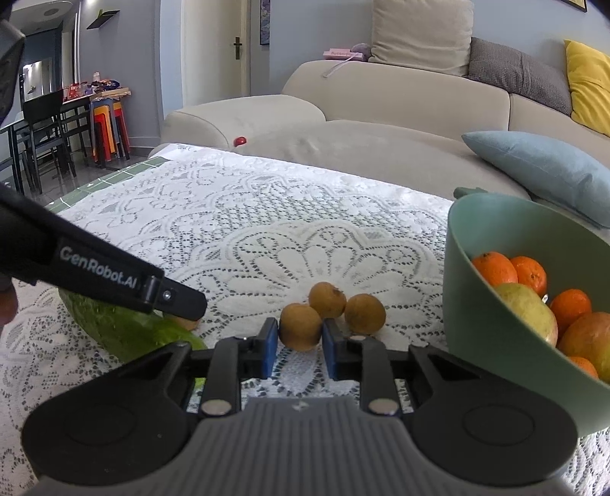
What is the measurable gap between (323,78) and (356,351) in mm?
1252

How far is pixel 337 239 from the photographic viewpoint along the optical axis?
0.904 ft

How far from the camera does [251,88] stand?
252.0 centimetres

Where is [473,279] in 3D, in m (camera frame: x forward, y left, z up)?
(0.102, -0.071, -0.009)

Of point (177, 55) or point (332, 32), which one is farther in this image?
point (177, 55)

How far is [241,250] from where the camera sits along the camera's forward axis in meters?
0.256

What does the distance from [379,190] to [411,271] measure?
0.188 m

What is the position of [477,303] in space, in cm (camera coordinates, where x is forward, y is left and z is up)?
(10.1, -7.3, -1.9)

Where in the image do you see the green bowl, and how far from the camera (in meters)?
(469, 305), 0.109 meters

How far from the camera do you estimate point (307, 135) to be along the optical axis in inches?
25.97

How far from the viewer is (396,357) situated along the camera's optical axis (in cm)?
8.8

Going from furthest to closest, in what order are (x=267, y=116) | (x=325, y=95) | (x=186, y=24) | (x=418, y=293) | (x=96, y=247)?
(x=186, y=24) > (x=325, y=95) > (x=267, y=116) > (x=418, y=293) > (x=96, y=247)

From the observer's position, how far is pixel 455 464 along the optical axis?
3.5 cm

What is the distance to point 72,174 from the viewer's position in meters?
2.113

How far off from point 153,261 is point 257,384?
0.159 m

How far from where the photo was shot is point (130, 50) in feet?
5.456

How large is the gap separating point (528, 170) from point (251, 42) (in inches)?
110.93

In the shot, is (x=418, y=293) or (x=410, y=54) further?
(x=410, y=54)
